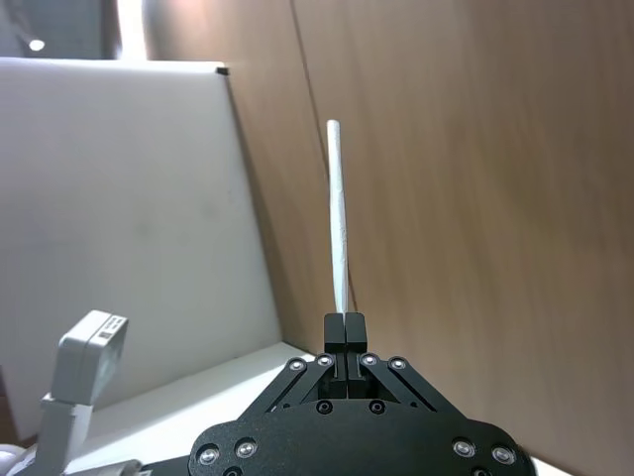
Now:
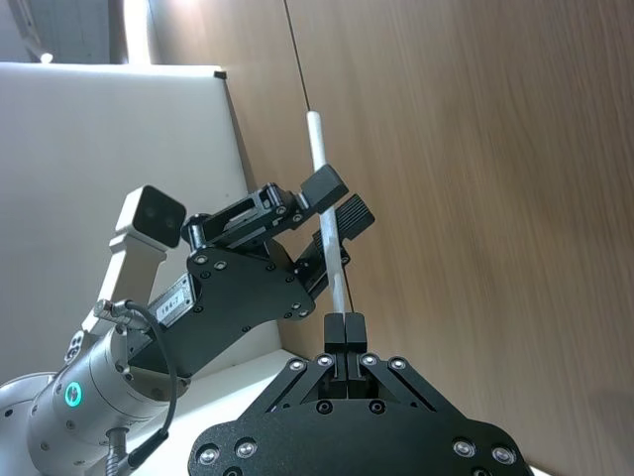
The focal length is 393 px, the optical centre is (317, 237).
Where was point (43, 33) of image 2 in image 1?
[32, 18]
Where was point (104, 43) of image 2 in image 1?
[95, 29]
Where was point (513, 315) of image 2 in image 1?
[516, 313]
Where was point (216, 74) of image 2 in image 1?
[218, 71]
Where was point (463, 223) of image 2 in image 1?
[468, 225]
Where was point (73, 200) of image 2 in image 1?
[77, 196]
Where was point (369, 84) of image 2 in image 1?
[377, 88]
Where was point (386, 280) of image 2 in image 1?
[391, 277]
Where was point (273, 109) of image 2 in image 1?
[278, 107]
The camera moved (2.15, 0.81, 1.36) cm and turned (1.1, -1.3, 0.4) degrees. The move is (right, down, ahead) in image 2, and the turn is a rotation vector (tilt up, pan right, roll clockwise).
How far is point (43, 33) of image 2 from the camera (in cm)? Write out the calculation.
Match in image 1: (32, 18)
Lens distortion: small
Without the rotation = (32, 18) rotated by (-1.1, 1.3, -0.4) degrees = (47, 33)
Shift in x = 47 − 43 = 4 px, too small to triangulate
Depth ≈ 240.3 cm
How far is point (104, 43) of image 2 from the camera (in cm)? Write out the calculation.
Match in image 1: (95, 29)
Lens distortion: small
Without the rotation = (95, 29) rotated by (-1.1, 1.3, -0.4) degrees = (107, 43)
Shift in x = 107 − 104 = 3 px, too small to triangulate
Depth ≈ 275.6 cm
